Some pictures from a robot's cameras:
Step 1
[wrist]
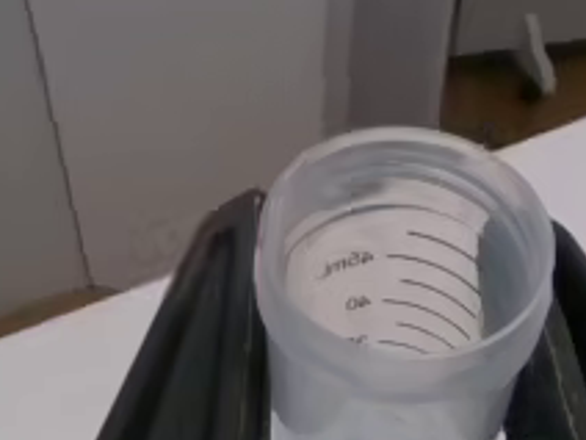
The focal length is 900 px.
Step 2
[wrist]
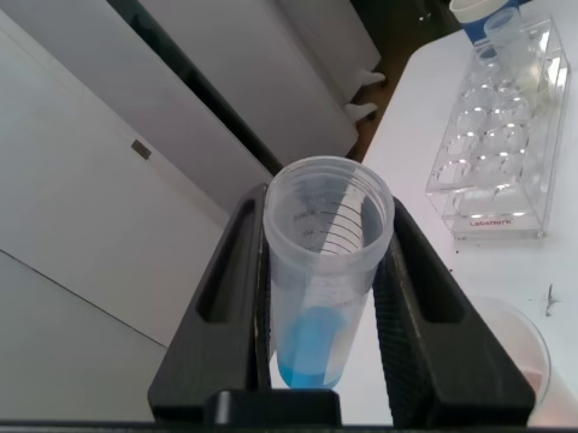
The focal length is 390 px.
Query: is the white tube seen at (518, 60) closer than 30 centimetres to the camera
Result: Nope.
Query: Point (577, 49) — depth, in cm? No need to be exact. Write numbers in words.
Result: Forty-five centimetres.
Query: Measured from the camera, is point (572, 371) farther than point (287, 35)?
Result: Nope.
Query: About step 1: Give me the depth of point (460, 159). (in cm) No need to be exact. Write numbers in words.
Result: Eleven centimetres.
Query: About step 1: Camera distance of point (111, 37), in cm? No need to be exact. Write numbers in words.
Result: One hundred fifteen centimetres.
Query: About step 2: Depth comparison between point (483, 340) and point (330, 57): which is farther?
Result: Point (330, 57).
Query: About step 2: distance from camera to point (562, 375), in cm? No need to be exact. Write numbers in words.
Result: Twenty-seven centimetres.
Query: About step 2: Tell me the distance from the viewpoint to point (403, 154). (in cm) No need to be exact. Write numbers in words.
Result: Fifty-three centimetres.
